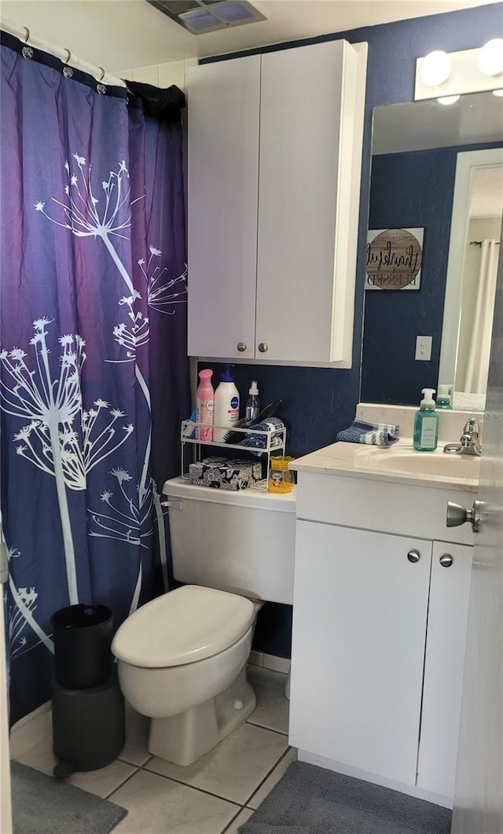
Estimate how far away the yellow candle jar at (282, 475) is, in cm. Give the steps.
Opposite edges: (280, 456), (280, 494)
Real span ~ 12.7 cm
Span in pixels = 494 - 456 = 38 px
Focal length ~ 650 px
Depth = focal length * real span / span in pixels = 650 * 12.7 / 38 = 217.2 cm
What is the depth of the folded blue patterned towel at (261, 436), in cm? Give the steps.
Opposite edges: (241, 441), (283, 441)
Real span ~ 14.4 cm
Span in pixels = 283 - 241 = 42 px
Depth = focal length * real span / span in pixels = 650 * 14.4 / 42 = 222.9 cm
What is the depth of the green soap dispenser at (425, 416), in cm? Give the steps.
Opposite edges: (428, 388), (424, 451)
Real span ~ 19.2 cm
Span in pixels = sqrt((428 - 424)**2 + (451 - 388)**2) = 63 px
Depth = focal length * real span / span in pixels = 650 * 19.2 / 63 = 198.1 cm
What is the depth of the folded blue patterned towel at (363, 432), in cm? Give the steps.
Opposite edges: (338, 432), (397, 440)
Real span ~ 19.3 cm
Span in pixels = sqrt((397 - 338)**2 + (440 - 432)**2) = 60 px
Depth = focal length * real span / span in pixels = 650 * 19.3 / 60 = 209.1 cm
